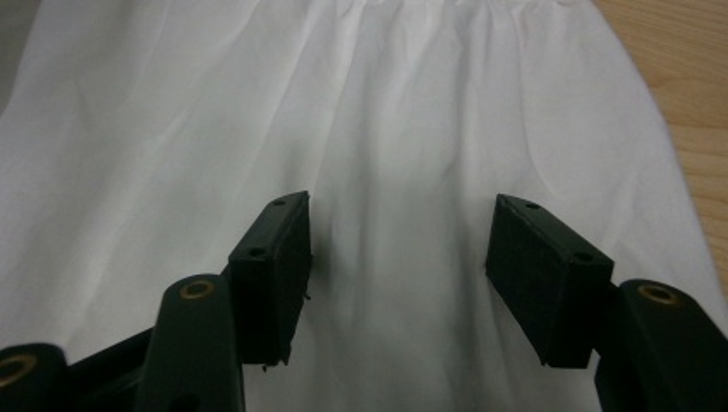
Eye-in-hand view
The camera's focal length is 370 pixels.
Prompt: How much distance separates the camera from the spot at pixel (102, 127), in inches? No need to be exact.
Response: Approx. 5in.

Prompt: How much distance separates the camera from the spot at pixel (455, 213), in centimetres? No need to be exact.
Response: Approx. 11cm.

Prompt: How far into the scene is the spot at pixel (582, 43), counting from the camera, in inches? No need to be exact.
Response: Approx. 6in.

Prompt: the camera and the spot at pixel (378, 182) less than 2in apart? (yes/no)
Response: No.

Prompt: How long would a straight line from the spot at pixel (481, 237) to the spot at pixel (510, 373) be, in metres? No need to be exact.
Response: Approx. 0.04m.

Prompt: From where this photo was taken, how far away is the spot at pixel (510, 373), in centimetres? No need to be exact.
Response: Approx. 9cm.

